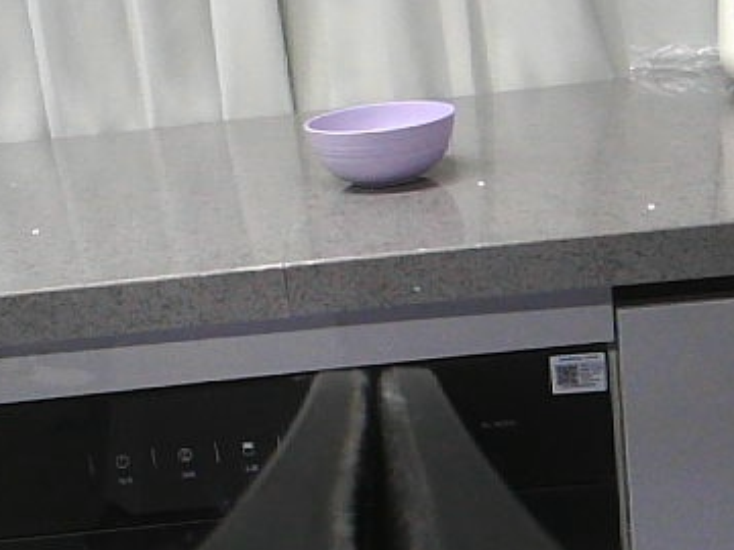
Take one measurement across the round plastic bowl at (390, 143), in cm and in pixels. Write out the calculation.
Physical size ≈ 11.5 cm
Opposite edges: (315, 151), (449, 138)
Apparent size = √((449 − 315)² + (151 − 138)²) = 135 px
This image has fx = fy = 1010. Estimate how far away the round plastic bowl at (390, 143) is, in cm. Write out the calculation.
Depth = focal length × physical size ÷ apparent size = 1010 × 11.5 ÷ 135 = 86.0 cm
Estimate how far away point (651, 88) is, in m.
1.199
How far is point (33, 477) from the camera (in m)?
0.767
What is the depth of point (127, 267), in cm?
74.3
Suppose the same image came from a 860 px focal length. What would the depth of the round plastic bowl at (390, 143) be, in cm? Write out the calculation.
Depth = focal length × physical size ÷ apparent size = 860 × 11.5 ÷ 135 = 73.3 cm
